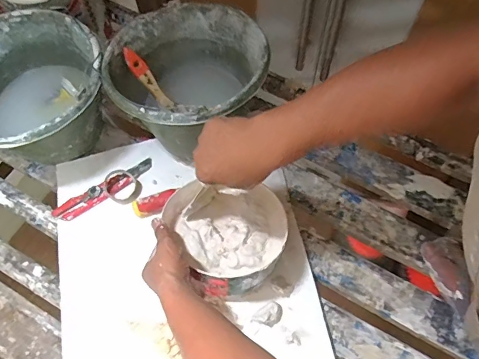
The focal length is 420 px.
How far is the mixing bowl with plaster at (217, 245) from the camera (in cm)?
62.8
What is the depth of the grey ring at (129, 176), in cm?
72.3
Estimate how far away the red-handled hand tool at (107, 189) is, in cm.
72.5
